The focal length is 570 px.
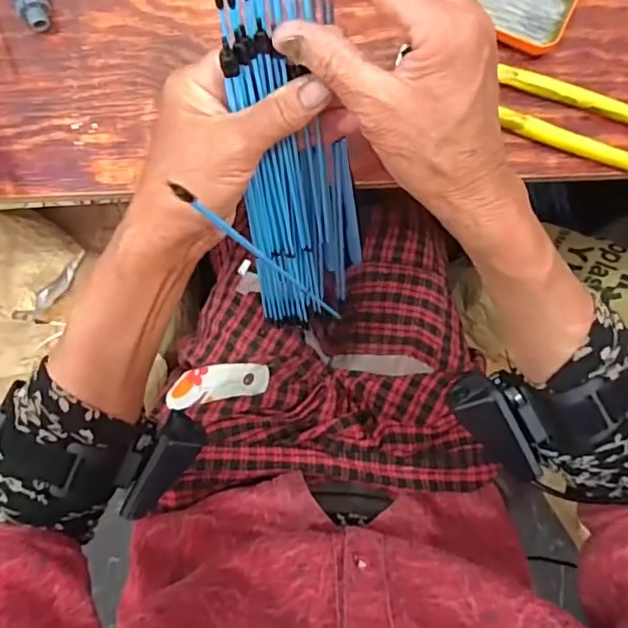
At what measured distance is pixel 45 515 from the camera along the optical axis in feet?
1.102

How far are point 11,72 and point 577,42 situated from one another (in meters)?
0.440

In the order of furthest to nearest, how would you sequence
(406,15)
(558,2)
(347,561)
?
1. (558,2)
2. (347,561)
3. (406,15)

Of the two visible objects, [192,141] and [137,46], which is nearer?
[192,141]

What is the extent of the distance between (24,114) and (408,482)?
1.469 feet

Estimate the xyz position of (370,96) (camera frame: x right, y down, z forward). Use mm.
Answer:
(26, -101, 248)

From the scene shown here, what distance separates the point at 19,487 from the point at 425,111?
11.66 inches

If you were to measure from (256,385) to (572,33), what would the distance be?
1.367 feet

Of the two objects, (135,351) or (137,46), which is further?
(137,46)

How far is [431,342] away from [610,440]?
29.7cm

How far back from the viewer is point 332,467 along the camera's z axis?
0.531 m

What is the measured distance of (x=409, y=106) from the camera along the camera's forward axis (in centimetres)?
24.5

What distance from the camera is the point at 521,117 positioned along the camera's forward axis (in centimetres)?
39.6

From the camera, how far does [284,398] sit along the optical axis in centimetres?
57.4

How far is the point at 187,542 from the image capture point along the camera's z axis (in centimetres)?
51.2

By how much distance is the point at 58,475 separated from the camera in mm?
341

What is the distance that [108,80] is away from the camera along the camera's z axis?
41.7 cm

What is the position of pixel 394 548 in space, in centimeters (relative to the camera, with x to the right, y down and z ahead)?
(5.0, 14.2, 37.9)

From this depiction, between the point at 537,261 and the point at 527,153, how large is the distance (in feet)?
0.538

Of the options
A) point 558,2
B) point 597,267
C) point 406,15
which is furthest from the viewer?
point 597,267

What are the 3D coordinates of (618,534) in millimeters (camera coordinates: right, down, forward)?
(158, 110, 314)

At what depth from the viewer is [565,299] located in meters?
0.286
